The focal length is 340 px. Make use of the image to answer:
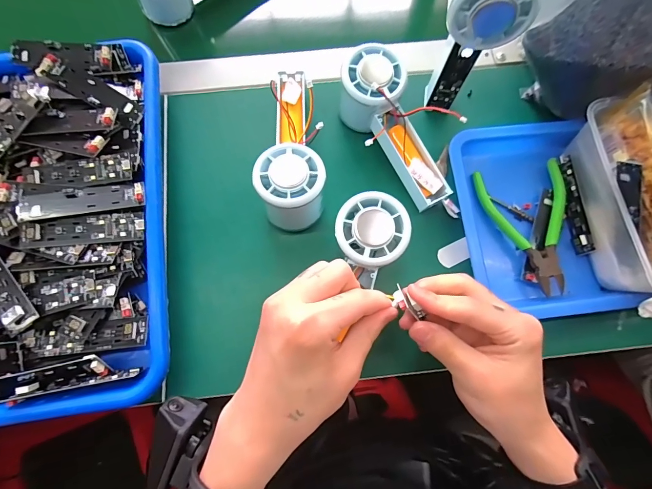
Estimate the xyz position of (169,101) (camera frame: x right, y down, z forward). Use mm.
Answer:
(-162, -149, 358)

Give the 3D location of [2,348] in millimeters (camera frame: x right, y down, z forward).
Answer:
(-249, 80, 265)

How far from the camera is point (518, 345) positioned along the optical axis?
0.737 ft

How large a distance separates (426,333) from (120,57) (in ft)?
1.224

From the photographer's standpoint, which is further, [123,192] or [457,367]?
[123,192]

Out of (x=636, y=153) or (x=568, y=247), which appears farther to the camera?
(x=568, y=247)

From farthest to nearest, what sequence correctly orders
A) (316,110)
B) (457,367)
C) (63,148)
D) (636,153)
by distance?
1. (316,110)
2. (63,148)
3. (636,153)
4. (457,367)

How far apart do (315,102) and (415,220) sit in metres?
0.158

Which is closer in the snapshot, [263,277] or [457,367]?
[457,367]

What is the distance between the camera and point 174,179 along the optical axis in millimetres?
338

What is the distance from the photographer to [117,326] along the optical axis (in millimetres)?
274

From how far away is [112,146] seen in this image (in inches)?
13.02

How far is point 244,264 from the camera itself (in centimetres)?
31.8

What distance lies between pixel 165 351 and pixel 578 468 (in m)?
0.310

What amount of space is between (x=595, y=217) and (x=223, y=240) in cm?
32.7

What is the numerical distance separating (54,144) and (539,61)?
16.48 inches

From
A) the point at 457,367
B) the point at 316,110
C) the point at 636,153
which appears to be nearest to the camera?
the point at 457,367

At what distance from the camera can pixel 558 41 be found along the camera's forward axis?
272mm

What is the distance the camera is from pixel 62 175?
0.295 meters

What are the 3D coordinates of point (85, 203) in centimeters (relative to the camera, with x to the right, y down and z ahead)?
(-19.9, -3.4, 28.5)

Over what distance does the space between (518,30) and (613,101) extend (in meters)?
0.109

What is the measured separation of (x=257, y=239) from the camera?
0.324m

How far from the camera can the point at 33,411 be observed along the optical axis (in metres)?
0.254
